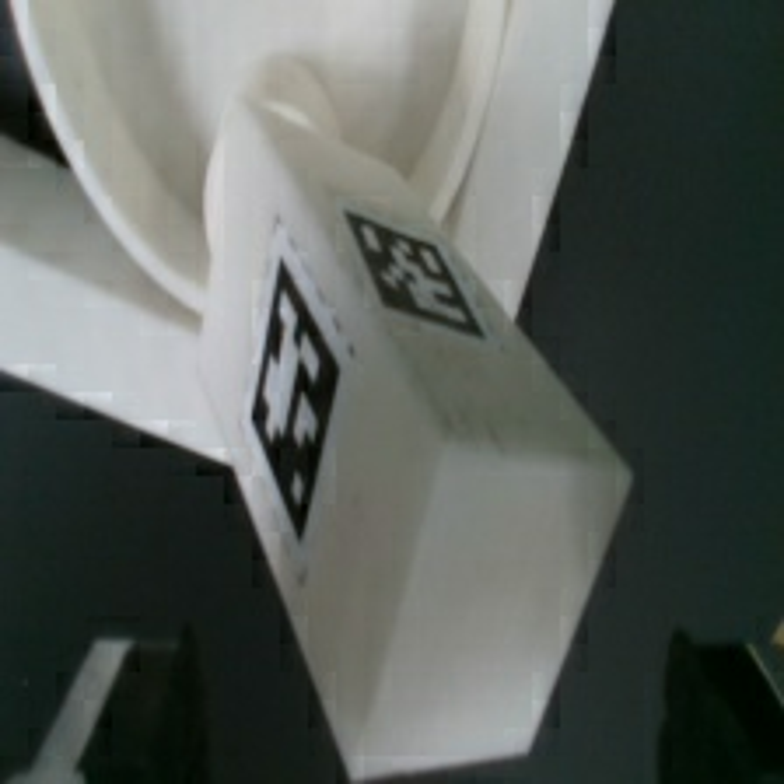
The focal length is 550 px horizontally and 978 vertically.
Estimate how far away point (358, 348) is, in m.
0.079
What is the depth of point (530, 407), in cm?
8.2
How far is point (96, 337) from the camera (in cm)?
13.5
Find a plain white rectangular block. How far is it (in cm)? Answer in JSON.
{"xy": [435, 512], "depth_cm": 7.0}
